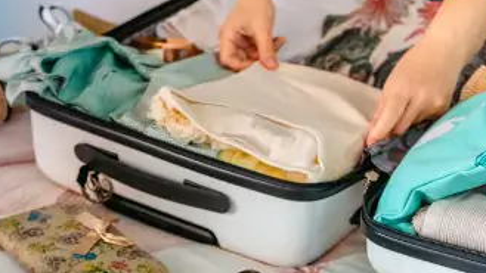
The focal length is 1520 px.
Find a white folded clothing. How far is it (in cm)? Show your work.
Position in the image: (275, 117)
Endpoints: (151, 105), (367, 126)
Apparent span = √((367 − 151)² + (126 − 105)²) = 217 px
Actual span ≈ 21.8 cm
Distance from the camera = focal length × actual span ÷ apparent span = 1520 × 21.8 ÷ 217 = 152.7 cm
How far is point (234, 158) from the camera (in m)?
1.493
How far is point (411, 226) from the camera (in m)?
1.429
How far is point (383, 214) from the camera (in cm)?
143.8
